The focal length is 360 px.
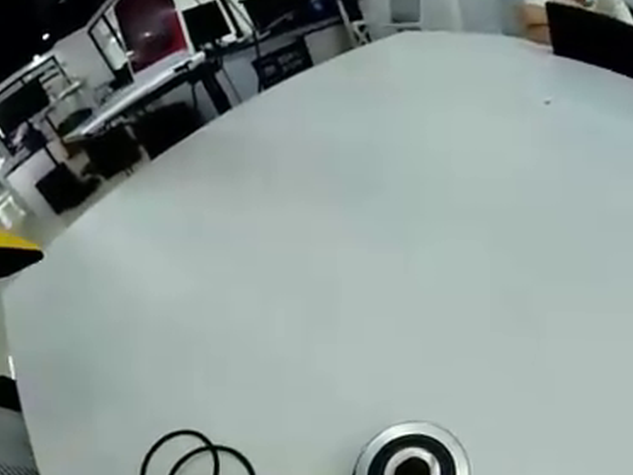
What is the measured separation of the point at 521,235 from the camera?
0.200 metres

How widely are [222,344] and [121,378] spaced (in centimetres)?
7.0

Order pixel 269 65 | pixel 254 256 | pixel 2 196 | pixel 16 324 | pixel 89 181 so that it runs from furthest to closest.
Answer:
1. pixel 2 196
2. pixel 89 181
3. pixel 269 65
4. pixel 16 324
5. pixel 254 256

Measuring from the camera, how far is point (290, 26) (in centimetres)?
204.4

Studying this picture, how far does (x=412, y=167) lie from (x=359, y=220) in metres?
0.081

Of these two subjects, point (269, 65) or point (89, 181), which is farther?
point (89, 181)

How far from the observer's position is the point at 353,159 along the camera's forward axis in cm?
32.2

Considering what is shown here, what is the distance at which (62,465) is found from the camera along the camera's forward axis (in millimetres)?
136

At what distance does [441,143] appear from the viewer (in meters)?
0.311

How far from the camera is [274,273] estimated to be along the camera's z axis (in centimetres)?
22.4

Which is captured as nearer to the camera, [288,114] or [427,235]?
[427,235]

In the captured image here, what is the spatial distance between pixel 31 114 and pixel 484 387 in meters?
3.900

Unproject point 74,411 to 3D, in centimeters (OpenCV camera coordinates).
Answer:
(-15.0, 10.5, 16.8)

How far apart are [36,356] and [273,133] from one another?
0.358m

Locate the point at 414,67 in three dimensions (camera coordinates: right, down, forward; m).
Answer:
(0.181, -0.298, 0.561)

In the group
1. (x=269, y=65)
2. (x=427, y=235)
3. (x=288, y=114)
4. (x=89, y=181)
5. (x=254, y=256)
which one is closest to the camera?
(x=427, y=235)

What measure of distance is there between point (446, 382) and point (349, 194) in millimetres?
165

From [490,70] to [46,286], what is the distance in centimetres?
68.9

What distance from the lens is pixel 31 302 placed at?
29.7cm

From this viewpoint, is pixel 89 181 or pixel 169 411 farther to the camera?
pixel 89 181

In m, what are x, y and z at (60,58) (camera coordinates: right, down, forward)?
(-3.475, -2.969, 3.916)

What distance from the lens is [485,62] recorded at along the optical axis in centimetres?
53.7

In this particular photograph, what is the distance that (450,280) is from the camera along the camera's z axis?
18.7cm
